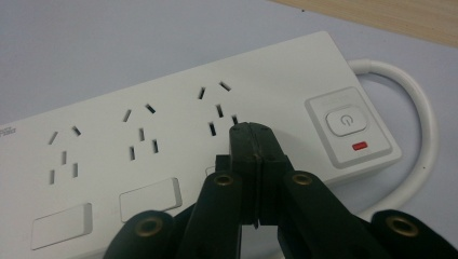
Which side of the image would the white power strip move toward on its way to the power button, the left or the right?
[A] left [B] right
B
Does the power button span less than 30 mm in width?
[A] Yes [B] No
A
